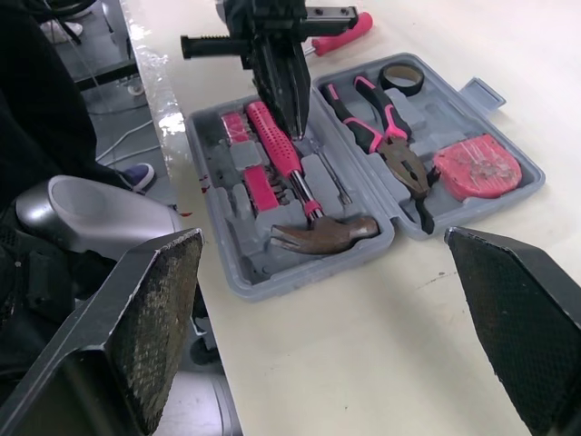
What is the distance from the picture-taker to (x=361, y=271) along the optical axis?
0.251 meters

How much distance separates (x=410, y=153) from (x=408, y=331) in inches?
5.57

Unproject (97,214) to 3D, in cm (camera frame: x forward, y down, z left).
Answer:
(39.6, -0.7, 21.7)

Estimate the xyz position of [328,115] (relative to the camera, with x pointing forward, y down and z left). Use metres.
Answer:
(0.316, -0.094, -0.034)

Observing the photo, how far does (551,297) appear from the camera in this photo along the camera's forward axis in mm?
62

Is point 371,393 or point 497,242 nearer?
point 497,242

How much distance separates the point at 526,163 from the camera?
27.2 centimetres

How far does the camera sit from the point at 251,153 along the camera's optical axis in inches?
11.83

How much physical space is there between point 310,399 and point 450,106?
272 millimetres

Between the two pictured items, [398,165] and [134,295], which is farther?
[398,165]

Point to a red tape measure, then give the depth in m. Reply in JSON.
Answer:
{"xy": [477, 166], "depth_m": 0.272}

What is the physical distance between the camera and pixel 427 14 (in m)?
0.448

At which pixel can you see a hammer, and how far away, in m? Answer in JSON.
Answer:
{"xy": [327, 235], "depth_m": 0.250}

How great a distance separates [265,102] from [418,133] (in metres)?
0.145

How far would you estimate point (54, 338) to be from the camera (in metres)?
0.057

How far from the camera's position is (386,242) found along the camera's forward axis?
24.5cm

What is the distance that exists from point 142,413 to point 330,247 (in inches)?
7.58

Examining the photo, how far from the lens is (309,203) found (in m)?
0.268

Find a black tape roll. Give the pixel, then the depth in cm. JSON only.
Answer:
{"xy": [403, 77], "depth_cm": 34.6}
